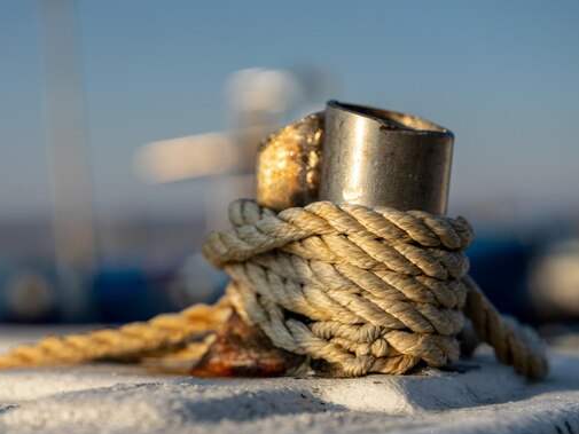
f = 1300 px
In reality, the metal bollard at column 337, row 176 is 84 millimetres wide.
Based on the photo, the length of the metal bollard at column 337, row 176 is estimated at 141 millimetres.
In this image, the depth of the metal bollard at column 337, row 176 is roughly 567 millimetres.
